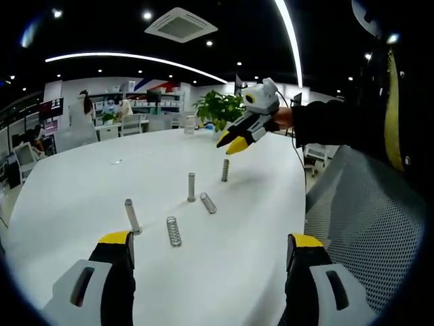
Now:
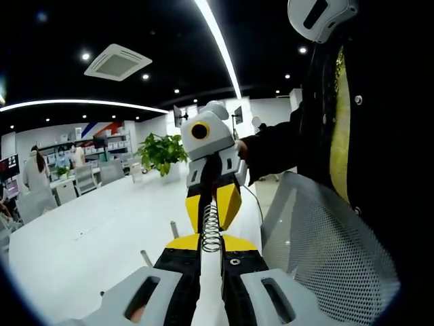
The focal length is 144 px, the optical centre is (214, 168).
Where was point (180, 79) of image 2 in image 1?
[244, 53]
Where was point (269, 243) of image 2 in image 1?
[313, 210]
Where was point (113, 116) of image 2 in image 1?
[170, 75]
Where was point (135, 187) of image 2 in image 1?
[185, 137]
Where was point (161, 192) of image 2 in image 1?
[211, 144]
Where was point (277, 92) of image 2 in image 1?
[338, 91]
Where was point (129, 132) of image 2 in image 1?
[183, 94]
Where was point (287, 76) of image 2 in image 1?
[350, 78]
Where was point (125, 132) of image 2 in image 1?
[179, 93]
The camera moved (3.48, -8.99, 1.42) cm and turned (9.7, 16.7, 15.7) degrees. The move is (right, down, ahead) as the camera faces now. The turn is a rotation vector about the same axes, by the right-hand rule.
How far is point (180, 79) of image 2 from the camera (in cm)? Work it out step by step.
Same point in image 1: (244, 53)
Lens distortion: too large to triangulate
Estimated depth ≈ 364.0 cm
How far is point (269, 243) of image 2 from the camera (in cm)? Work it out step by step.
Same point in image 1: (313, 210)
Lens distortion: too large to triangulate
Estimated depth ≈ 30.8 cm
